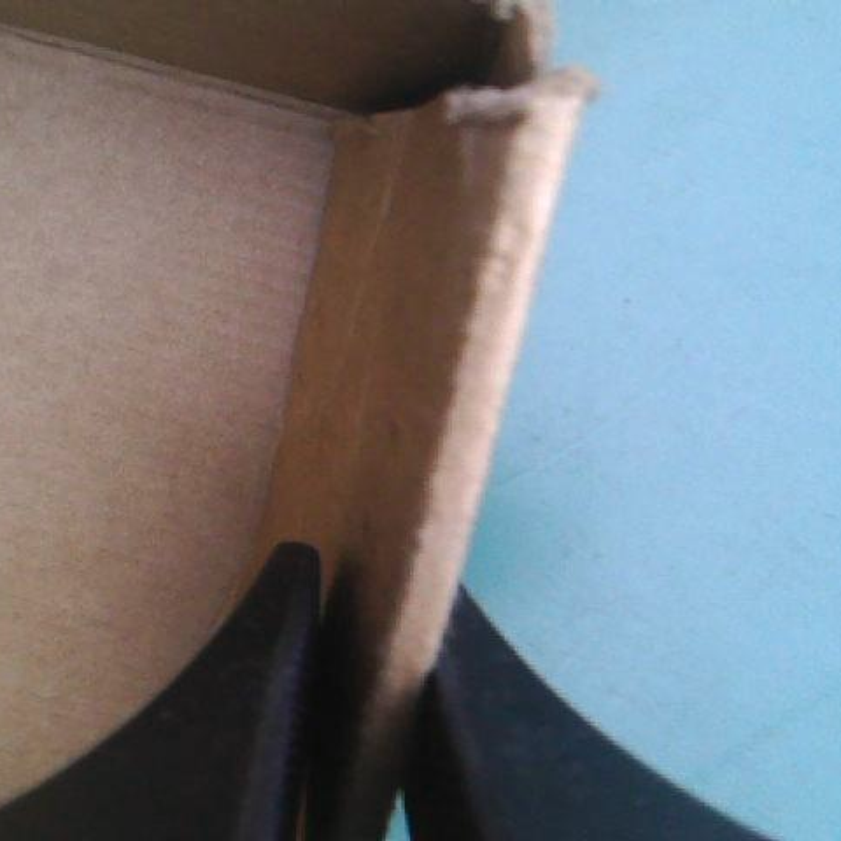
Give the two-axis move, ignoring depth, that centers the gripper on the box at 160,281. (Unit: centimeters)
=> Left 3.7 cm / up 3.2 cm.
What is the depth gap between the gripper fingertips and the box at 160,281, along the approach direction only, in centimeters?
=> 5.9 cm.
